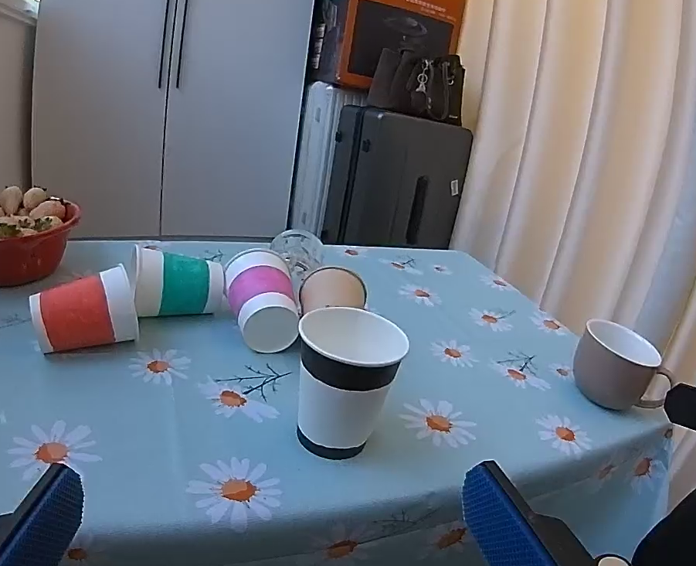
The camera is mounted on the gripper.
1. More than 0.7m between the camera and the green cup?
No
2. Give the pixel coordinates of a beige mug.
<618, 362>
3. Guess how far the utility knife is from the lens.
The camera can't see the utility knife from here.
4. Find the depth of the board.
This photo doesn't show any board.
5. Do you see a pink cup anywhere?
Yes
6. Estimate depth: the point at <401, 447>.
It's 0.353m away.
